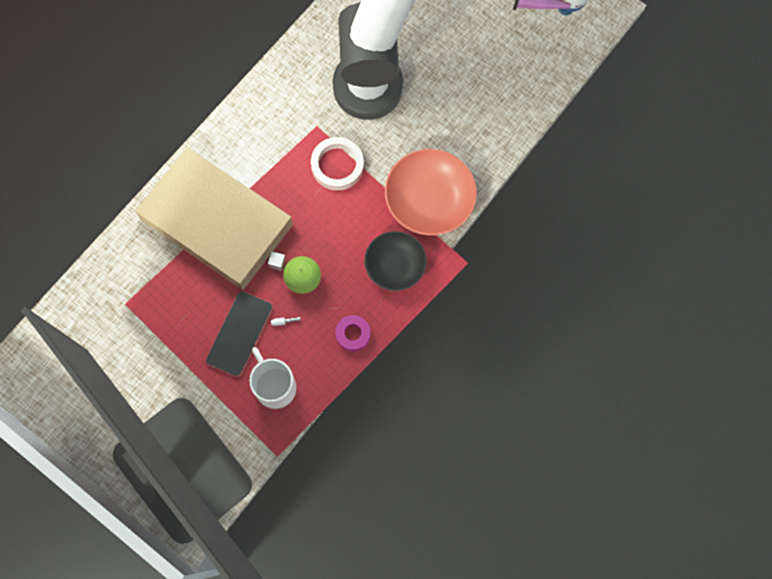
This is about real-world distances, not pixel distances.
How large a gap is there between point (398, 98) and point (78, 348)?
0.775 m

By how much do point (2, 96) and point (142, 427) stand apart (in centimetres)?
141.1

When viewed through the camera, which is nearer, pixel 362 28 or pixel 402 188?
pixel 362 28

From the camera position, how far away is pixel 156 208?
5.752 ft

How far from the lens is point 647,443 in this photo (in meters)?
2.360

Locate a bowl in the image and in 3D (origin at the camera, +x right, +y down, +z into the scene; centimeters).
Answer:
(430, 192), at (8.8, -18.9, 182.4)

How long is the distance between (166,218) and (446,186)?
0.539m

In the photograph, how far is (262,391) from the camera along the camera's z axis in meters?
1.715

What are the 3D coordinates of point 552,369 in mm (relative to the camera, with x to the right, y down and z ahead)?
(428, 205, 2402)

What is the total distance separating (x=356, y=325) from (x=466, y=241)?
0.810 metres

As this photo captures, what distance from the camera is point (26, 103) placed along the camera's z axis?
8.369 ft

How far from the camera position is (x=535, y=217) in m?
2.507

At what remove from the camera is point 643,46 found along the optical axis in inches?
104.25

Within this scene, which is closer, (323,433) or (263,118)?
(263,118)

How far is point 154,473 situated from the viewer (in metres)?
1.304

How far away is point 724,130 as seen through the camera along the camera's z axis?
8.491ft

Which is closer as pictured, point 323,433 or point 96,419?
point 96,419

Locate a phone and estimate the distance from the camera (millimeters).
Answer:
(239, 334), 1737 millimeters

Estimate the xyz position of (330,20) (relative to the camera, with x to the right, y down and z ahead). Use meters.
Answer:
(-0.114, -0.552, 1.919)
